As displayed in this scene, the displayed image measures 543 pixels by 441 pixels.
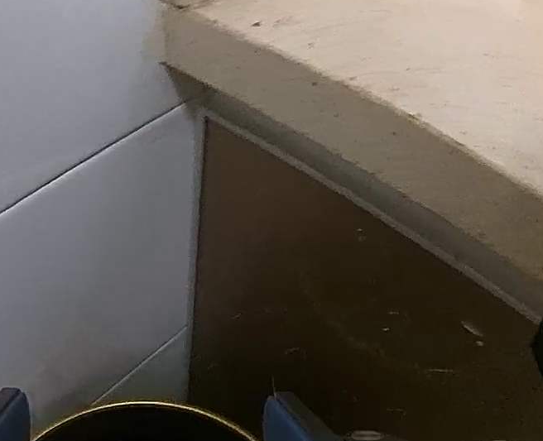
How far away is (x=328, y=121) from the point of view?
10.94 inches

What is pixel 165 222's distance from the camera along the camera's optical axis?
412 millimetres

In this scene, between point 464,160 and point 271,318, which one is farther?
point 271,318

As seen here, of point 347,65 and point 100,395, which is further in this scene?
point 100,395

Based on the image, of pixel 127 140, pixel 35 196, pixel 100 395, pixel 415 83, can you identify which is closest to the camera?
pixel 415 83

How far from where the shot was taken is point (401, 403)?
38.4 centimetres

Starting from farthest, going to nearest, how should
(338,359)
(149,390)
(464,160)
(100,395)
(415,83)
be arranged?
(149,390)
(100,395)
(338,359)
(415,83)
(464,160)

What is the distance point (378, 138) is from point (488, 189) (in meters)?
0.054

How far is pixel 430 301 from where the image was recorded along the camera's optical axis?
321 millimetres

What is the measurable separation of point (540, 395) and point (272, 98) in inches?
8.09

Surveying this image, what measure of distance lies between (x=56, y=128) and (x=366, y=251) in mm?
175

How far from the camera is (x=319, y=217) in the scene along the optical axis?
0.345 meters

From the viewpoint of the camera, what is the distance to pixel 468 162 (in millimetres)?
241

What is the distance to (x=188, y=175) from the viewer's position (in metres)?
0.404

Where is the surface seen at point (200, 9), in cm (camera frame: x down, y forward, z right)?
(-10.6, 29.6, -3.2)

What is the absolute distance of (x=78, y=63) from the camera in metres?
0.277

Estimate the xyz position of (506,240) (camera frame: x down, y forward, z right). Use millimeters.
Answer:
(7, 247, 100)

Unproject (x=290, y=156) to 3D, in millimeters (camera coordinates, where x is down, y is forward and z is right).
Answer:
(-34, 335, 11)

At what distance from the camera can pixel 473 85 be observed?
0.276 m

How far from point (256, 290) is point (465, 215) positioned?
0.684 ft

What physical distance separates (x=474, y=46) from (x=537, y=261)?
12.5 cm

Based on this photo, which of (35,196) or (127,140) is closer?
(35,196)

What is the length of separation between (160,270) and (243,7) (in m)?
0.211
